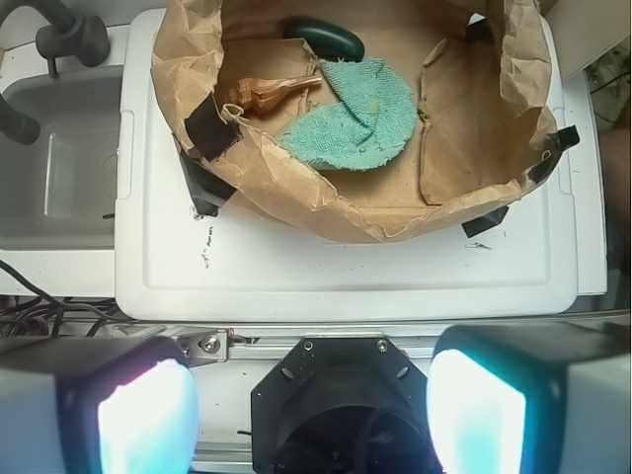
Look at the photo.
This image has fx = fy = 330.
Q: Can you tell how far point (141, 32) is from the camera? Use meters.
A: 0.299 meters
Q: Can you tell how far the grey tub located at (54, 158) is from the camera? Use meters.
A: 0.383 meters
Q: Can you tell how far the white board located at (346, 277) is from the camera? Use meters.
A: 0.277 meters
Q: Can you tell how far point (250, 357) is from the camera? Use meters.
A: 0.282 meters
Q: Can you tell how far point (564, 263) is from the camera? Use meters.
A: 0.274 meters
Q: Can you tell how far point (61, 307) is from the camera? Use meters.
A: 0.310 meters
